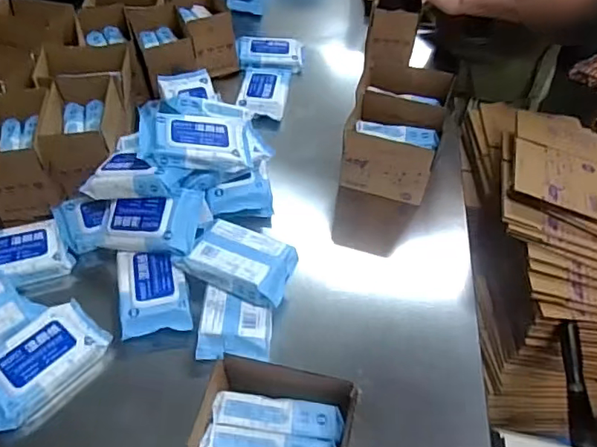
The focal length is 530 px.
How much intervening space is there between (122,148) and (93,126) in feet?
0.263

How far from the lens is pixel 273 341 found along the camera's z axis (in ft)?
2.662

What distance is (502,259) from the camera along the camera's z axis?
3.059 feet

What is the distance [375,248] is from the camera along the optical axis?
1020 millimetres

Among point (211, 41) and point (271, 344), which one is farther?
point (211, 41)

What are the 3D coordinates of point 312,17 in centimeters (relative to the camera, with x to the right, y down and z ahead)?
(5.7, -83.0, 210.0)

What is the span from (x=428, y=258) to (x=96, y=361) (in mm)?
601

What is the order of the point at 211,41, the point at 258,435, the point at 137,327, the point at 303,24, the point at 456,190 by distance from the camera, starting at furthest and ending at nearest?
the point at 303,24
the point at 211,41
the point at 456,190
the point at 137,327
the point at 258,435

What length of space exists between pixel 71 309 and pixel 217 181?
0.308m

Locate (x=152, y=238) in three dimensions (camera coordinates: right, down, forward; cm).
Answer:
(-22.8, 2.3, 82.0)

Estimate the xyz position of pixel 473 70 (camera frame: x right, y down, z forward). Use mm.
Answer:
(447, -392, 1356)

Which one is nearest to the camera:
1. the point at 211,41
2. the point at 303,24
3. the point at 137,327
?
the point at 137,327

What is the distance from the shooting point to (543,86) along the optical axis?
53.93 inches

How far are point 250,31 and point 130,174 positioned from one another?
900 millimetres

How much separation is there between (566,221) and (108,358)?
2.423 feet

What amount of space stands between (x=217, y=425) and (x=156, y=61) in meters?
0.800

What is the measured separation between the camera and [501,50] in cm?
130.8

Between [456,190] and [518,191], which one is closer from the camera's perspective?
[518,191]

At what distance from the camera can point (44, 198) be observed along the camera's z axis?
914 millimetres

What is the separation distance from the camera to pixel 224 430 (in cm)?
59.9

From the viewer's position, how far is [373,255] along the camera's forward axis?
103.2 cm

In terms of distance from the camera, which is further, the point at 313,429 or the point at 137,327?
the point at 137,327

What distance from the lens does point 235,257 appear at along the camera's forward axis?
0.805 m
